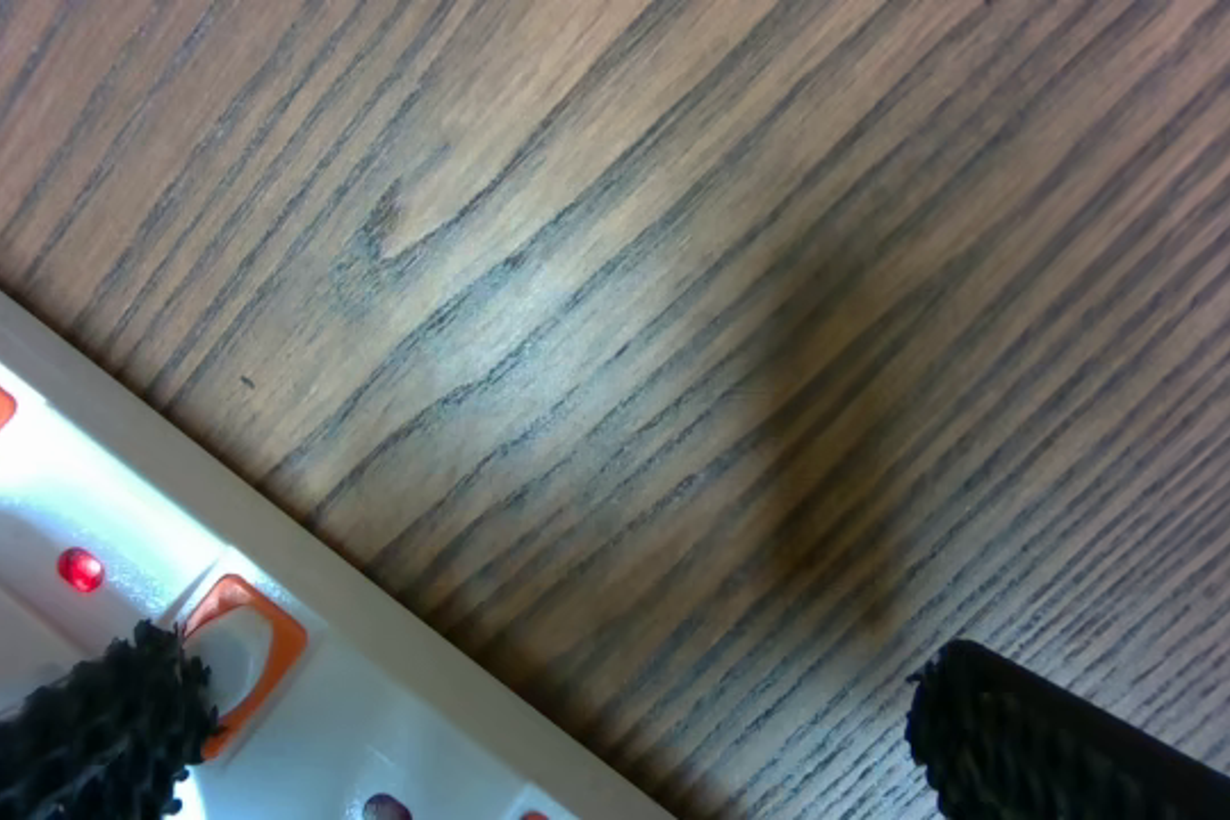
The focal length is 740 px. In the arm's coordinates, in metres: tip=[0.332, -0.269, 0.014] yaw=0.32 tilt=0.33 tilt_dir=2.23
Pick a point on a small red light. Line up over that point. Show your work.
Small red light: at (78, 568)
Going straight down, the gripper lands at: (592, 607)
Offset right in the picture ≈ -0.070 m
Offset up in the picture ≈ 0.012 m
Picture right, in the arm's axes = (cos(yaw), sin(yaw)) = (cos(0.32), sin(0.32)) = (0.949, 0.315)
Picture up, in the arm's axes = (-sin(yaw), cos(yaw)) = (-0.315, 0.949)
Move = offset right × picture right + offset up × picture up = -0.070 × (0.949, 0.315) + 0.012 × (-0.315, 0.949) = (-0.070, -0.011) m
New position = tip + move = (0.332, -0.269) + (-0.070, -0.011) = (0.262, -0.280) m
Length of the move = √((-0.070)² + (-0.011)²) = 0.071 m
Already lined up (within 0.02 m)? 0.071 ≥ 0.02, so no
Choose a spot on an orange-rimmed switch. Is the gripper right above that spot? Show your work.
Orange-rimmed switch: at (247, 650)
Going straight down, the gripper lands at: (592, 607)
Offset right in the picture ≈ -0.046 m
Offset up in the picture ≈ 0.001 m
Picture right, in the arm's axes = (cos(yaw), sin(yaw)) = (cos(0.32), sin(0.32)) = (0.949, 0.315)
Picture up, in the arm's axes = (-sin(yaw), cos(yaw)) = (-0.315, 0.949)
Move = offset right × picture right + offset up × picture up = -0.046 × (0.949, 0.315) + 0.001 × (-0.315, 0.949) = (-0.044, -0.014) m
New position = tip + move = (0.332, -0.269) + (-0.044, -0.014) = (0.288, -0.283) m
Length of the move = √((-0.044)² + (-0.014)²) = 0.046 m
Lined up (within 0.02 m)? 0.046 ≥ 0.02, so no
